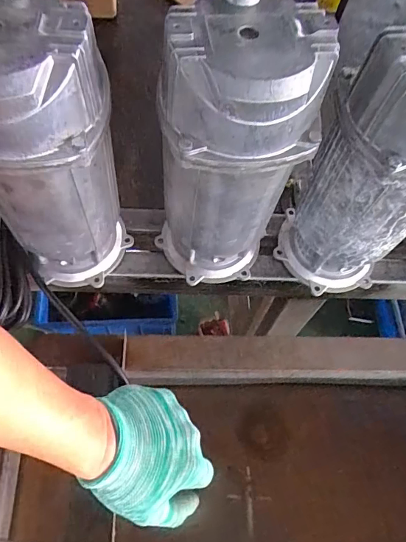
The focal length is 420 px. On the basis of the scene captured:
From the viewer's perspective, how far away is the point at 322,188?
41.3 centimetres

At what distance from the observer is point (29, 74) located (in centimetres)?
25.4

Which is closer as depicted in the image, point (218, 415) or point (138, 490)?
point (138, 490)

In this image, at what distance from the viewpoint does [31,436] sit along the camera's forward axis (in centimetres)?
28.1

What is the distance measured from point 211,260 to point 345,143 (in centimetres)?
21.2

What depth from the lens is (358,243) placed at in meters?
0.43

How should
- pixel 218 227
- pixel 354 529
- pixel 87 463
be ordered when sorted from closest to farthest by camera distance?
pixel 87 463, pixel 218 227, pixel 354 529

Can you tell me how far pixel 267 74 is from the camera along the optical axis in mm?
268

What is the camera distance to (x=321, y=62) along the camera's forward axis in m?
0.28

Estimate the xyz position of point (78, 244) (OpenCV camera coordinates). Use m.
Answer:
(-0.128, -0.028, 0.426)

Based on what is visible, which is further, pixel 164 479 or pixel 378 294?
pixel 378 294

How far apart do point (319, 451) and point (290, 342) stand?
0.553 feet

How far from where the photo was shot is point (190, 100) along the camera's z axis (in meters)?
0.29

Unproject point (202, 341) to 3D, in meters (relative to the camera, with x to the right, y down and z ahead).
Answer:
(-0.001, 0.083, 0.497)

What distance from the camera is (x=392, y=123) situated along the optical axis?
0.31 m

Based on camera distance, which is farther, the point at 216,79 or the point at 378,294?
the point at 378,294

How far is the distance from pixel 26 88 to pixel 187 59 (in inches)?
4.12

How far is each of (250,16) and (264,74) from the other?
65 mm

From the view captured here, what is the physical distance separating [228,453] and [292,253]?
27.7cm

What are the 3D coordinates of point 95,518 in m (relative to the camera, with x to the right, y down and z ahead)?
(-0.133, 0.306, 0.521)

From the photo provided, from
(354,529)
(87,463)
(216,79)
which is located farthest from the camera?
(354,529)

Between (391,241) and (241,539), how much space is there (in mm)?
403

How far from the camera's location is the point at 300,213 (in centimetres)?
47.0
